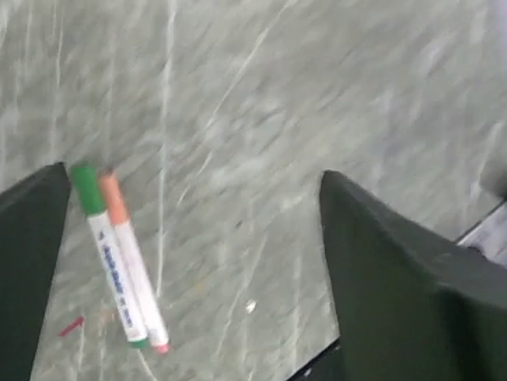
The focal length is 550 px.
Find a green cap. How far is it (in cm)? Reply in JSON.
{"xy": [83, 175], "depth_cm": 33.1}
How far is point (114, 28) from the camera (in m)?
0.347
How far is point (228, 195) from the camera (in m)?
0.397
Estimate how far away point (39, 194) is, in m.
0.123
